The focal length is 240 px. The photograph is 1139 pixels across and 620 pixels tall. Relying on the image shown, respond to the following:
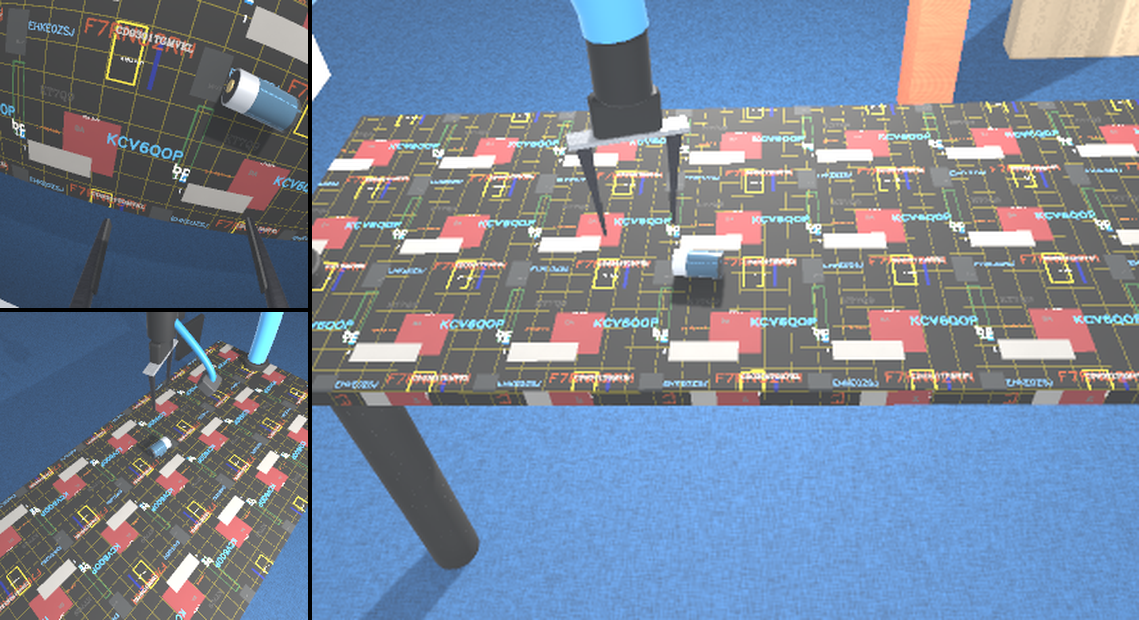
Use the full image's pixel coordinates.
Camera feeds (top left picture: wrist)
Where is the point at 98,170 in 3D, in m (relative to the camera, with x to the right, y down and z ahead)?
(-0.062, 0.018, 0.265)

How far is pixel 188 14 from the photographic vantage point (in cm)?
16.9

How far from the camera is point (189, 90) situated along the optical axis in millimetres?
205

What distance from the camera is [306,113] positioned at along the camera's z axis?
202 mm

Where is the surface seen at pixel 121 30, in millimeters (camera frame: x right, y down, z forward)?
(-28, -101, 182)

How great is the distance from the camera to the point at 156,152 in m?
0.244

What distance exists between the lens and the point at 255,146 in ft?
0.748

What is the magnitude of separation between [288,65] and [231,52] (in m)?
0.054

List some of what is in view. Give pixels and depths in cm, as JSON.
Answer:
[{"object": "battery", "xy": [261, 100], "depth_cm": 16.9}]

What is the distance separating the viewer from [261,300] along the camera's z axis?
2048 millimetres

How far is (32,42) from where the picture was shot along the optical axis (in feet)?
0.631

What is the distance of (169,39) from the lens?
182mm
